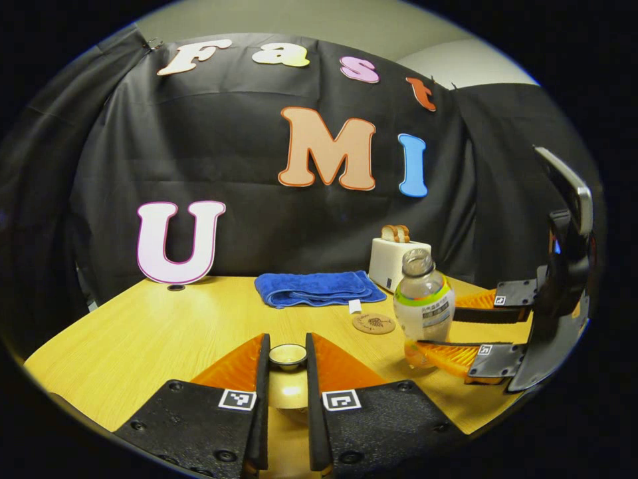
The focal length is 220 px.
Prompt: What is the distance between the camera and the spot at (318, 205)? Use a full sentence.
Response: The estimated depth of the spot at (318, 205) from the camera is 26.8 in.

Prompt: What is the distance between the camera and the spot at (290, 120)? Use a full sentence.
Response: The estimated depth of the spot at (290, 120) from the camera is 23.5 in.

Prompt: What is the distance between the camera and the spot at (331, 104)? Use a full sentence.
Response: The estimated depth of the spot at (331, 104) from the camera is 26.2 in.

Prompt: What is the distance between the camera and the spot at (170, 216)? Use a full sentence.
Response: The estimated depth of the spot at (170, 216) from the camera is 21.7 in.

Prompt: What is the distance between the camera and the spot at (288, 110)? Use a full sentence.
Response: The estimated depth of the spot at (288, 110) from the camera is 23.2 in.

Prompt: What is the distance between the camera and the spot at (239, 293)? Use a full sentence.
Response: The estimated depth of the spot at (239, 293) from the camera is 20.4 in.

